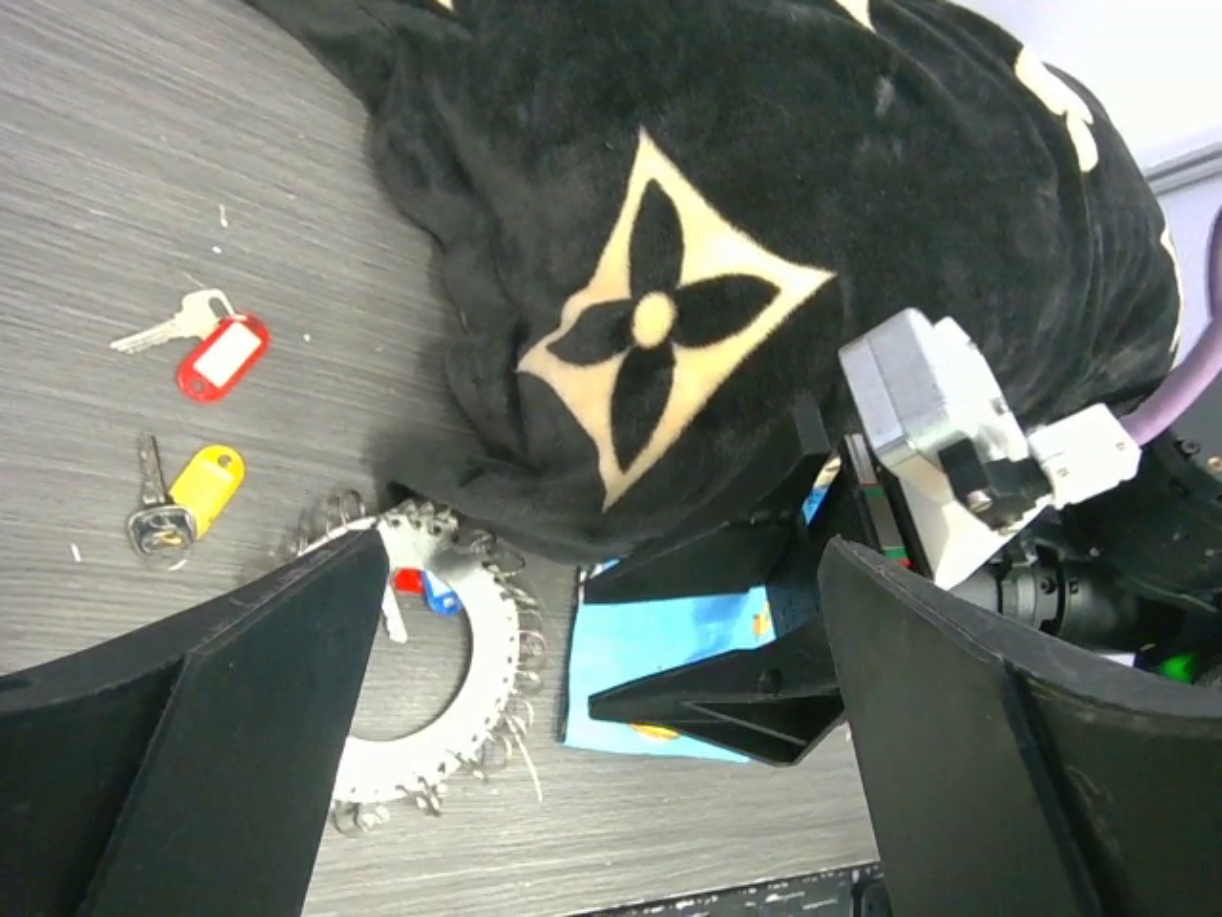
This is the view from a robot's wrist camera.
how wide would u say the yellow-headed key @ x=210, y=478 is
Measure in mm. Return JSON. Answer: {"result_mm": 22}
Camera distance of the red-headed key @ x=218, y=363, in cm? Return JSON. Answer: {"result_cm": 34.4}
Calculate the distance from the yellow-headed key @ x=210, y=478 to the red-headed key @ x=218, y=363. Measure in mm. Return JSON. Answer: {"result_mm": 53}
